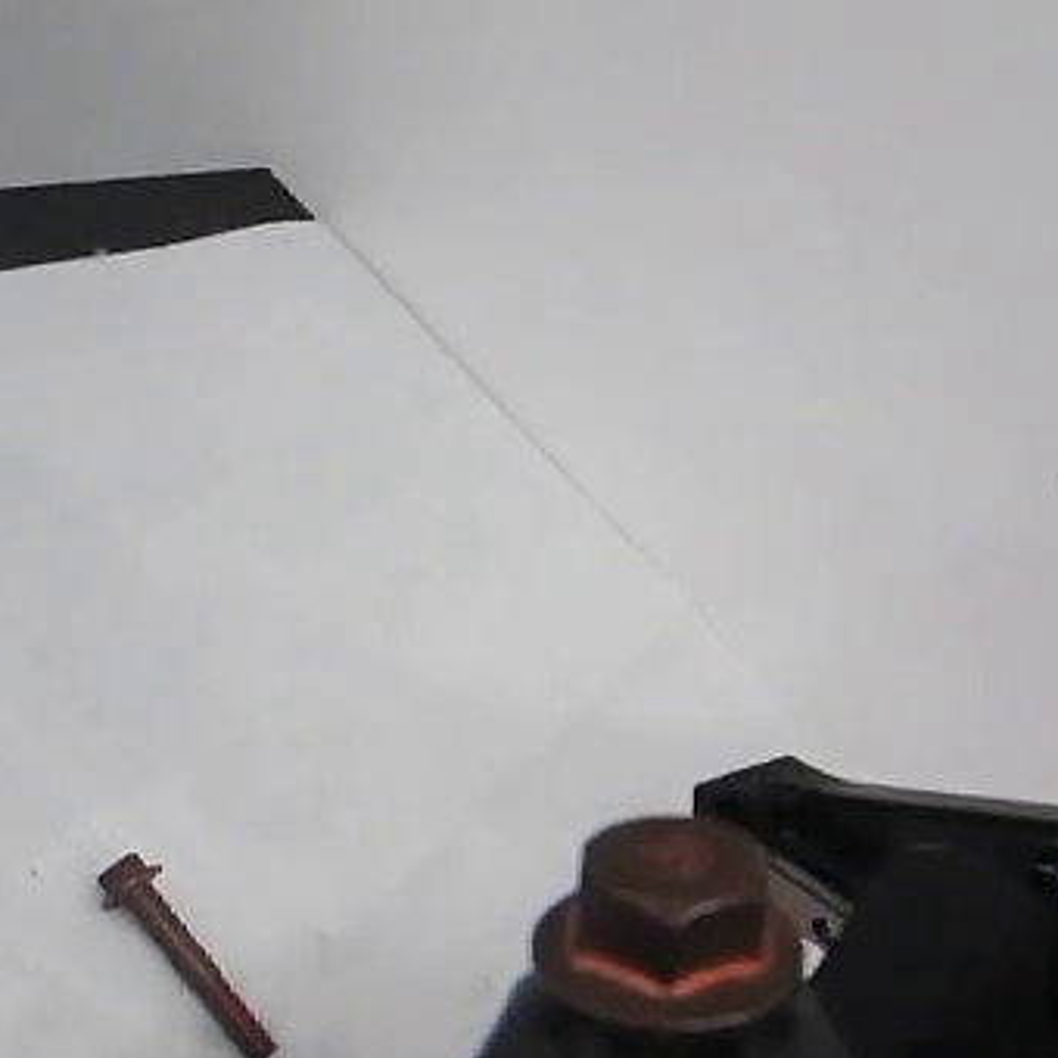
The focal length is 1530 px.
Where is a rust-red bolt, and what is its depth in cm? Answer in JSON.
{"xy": [667, 941], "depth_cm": 10.2}
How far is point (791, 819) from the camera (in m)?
0.221
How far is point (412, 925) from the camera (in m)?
0.532
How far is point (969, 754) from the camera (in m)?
0.748
